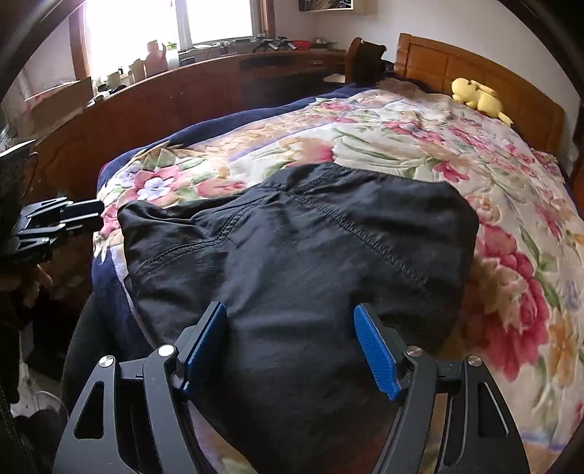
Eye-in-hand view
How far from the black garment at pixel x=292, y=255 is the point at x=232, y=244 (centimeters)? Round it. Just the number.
5

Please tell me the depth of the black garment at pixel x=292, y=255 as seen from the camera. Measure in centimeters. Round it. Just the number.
17

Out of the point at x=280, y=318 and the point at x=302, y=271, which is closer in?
point at x=280, y=318

